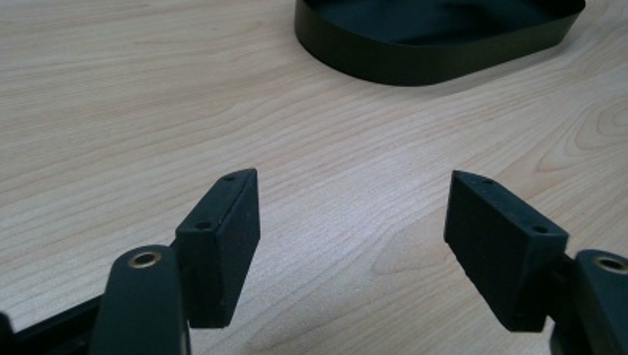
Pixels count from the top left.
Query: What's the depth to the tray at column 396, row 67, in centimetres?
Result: 23.3 cm
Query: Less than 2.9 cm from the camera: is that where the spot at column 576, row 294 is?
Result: no
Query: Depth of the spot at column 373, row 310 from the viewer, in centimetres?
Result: 13.8 cm
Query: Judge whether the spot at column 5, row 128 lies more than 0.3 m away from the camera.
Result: no
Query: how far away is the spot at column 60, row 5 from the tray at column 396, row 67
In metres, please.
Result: 0.268 m
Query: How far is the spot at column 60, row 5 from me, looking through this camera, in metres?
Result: 0.273 m
